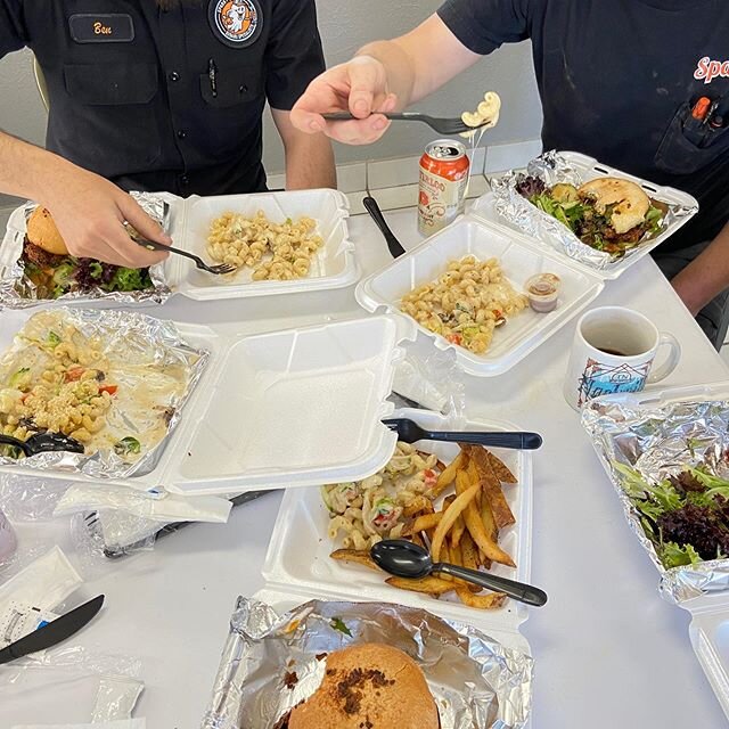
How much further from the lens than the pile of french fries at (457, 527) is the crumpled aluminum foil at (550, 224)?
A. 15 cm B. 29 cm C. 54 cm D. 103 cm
B.
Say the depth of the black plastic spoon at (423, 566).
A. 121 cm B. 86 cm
B.
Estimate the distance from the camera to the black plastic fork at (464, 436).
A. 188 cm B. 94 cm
B.
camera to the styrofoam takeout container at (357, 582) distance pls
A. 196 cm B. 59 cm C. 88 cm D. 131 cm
C.
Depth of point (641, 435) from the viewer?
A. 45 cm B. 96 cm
B.
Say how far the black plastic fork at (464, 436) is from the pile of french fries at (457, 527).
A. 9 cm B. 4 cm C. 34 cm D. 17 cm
A.
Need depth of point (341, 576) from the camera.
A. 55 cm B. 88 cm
B.
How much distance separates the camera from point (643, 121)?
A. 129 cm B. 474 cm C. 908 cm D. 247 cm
A.
